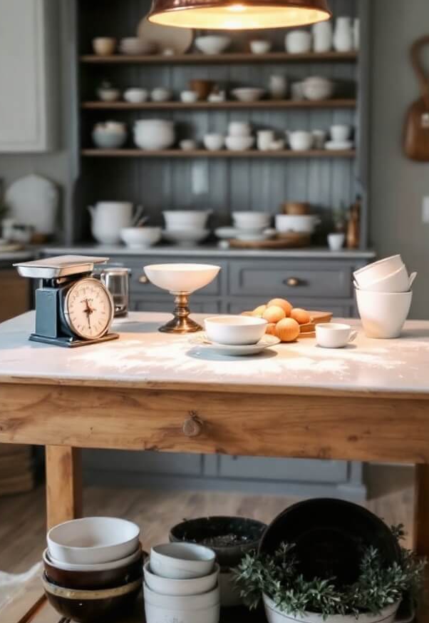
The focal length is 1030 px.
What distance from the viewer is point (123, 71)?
488 centimetres

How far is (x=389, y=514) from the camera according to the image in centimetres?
399

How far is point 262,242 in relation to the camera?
14.4 ft

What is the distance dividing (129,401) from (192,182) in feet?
9.20

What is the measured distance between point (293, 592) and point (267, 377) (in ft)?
1.66

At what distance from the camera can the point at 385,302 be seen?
100 inches

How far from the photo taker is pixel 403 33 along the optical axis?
15.2 ft

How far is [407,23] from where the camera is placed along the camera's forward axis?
183 inches

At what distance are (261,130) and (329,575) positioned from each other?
8.89ft

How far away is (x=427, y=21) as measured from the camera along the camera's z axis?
463cm

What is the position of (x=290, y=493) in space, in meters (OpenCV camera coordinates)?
(0.32, 0.76, 4.27)

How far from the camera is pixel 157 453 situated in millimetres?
4442

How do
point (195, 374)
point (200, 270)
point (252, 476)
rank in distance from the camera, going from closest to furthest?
point (195, 374)
point (200, 270)
point (252, 476)

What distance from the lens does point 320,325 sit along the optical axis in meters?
2.50

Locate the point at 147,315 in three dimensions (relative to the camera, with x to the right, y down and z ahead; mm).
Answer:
(-195, 13, 2980)

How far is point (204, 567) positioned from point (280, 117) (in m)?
2.84

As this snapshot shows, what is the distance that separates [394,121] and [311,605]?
294 centimetres

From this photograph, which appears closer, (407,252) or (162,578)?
(162,578)

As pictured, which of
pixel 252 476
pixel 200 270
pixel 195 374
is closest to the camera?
pixel 195 374

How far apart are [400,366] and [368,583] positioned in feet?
1.60

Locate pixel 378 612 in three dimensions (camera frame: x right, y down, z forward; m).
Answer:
(0.36, 0.66, 2.23)

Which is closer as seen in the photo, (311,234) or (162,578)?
(162,578)

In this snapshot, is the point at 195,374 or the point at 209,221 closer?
the point at 195,374
